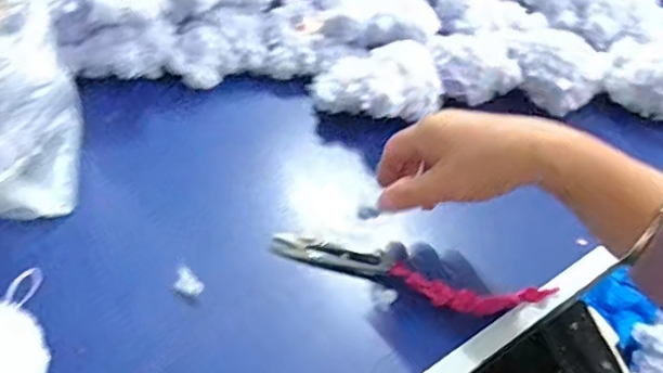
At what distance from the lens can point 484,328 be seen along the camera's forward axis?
0.477 m

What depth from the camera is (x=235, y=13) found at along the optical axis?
2.328 ft

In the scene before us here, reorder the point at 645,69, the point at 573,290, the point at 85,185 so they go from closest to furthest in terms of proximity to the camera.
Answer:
the point at 573,290, the point at 85,185, the point at 645,69

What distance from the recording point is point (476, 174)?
446mm

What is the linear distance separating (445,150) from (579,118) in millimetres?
308

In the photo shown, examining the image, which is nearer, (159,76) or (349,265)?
(349,265)

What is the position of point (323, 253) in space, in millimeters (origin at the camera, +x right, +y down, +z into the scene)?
(-7, 54, 520)

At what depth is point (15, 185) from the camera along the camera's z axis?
1.853ft

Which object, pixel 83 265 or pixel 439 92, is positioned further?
pixel 439 92

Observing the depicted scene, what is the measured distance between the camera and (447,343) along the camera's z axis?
1.541 feet

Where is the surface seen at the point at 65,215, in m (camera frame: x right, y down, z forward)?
(-0.231, 0.025, 0.553)

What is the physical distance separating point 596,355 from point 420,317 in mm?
194

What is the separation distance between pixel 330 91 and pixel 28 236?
308 mm

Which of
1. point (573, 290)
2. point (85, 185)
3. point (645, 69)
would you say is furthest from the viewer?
point (645, 69)

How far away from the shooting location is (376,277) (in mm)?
502

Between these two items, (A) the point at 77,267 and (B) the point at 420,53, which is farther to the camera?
(B) the point at 420,53

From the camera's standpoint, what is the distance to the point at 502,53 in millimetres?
677

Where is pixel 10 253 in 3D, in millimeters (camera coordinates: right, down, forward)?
(-255, 53, 506)

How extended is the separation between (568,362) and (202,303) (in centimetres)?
31.6

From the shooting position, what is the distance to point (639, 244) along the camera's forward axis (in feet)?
1.323

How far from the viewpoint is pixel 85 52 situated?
0.676 metres

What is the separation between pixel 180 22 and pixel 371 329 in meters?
0.419

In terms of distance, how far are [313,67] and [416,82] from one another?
0.132m
